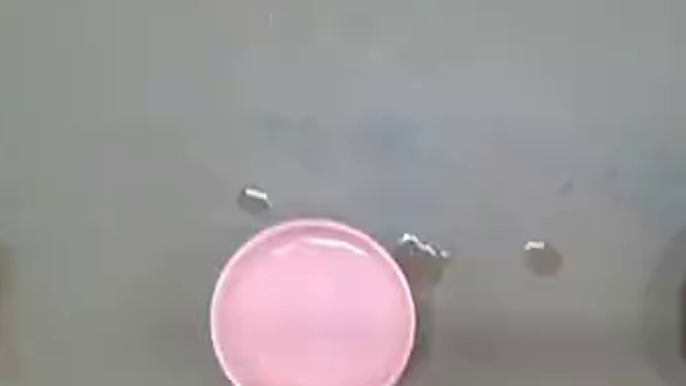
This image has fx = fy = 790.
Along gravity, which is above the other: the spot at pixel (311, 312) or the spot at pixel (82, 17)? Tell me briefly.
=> The one that's higher is the spot at pixel (311, 312).
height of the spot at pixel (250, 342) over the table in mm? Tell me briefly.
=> Measured up from the table, the spot at pixel (250, 342) is at 30 mm.
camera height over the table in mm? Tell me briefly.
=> The lens's height over the table is 566 mm.
